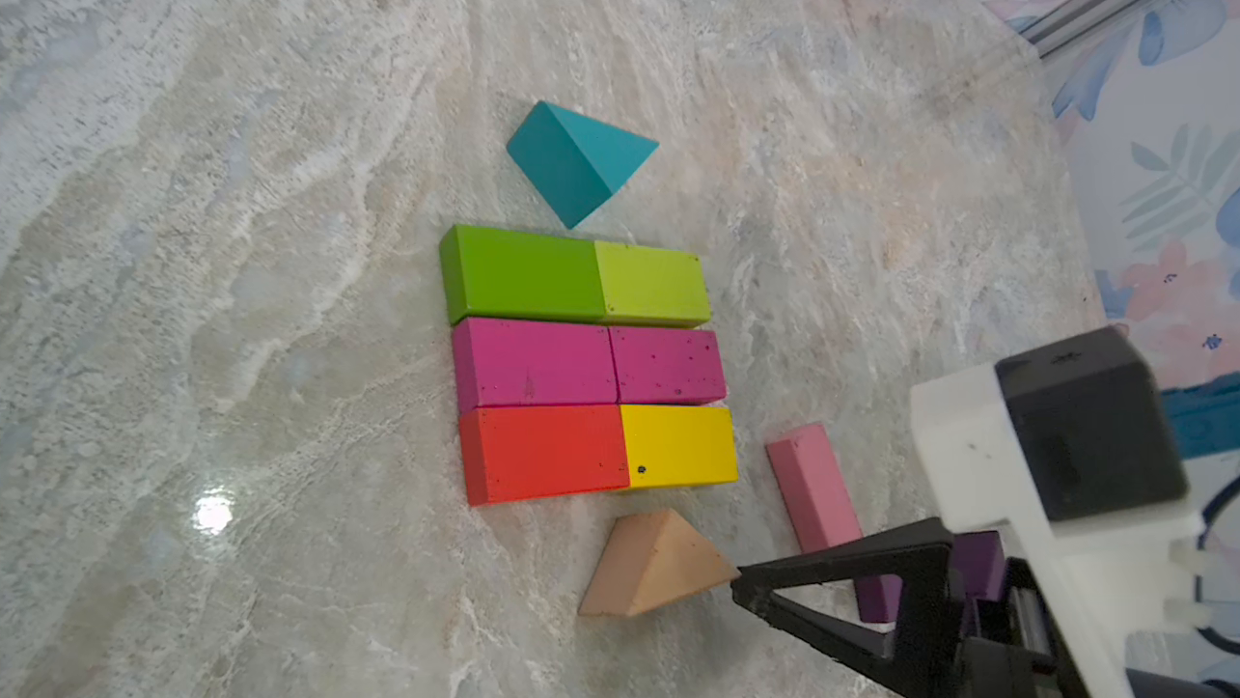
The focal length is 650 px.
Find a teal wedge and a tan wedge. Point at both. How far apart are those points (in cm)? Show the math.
Teal wedge: at (576, 159), depth ≈ 24.4 cm
Tan wedge: at (651, 571), depth ≈ 21.8 cm
Offset in the image plane ≈ 14.1 cm
Depth offset = 24.4 - 21.8 = 2.6 cm
Total distance = sqrt(offset in the image plane^2 + depth offset^2) = sqrt(14.1^2 + 2.6^2) = 14.3 cm
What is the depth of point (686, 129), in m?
0.325
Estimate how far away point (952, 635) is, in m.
0.232
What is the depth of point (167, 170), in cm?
18.9
